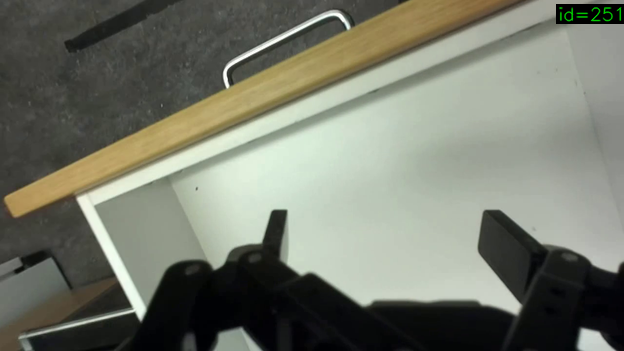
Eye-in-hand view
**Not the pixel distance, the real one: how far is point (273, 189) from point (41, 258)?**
170.3 cm.

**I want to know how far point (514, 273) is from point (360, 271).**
22.4 cm.

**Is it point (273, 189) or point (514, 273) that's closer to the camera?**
Point (514, 273).

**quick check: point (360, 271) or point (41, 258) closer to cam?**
Point (360, 271).

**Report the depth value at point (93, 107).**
128.0 cm.

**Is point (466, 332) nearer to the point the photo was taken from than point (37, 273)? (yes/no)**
Yes.

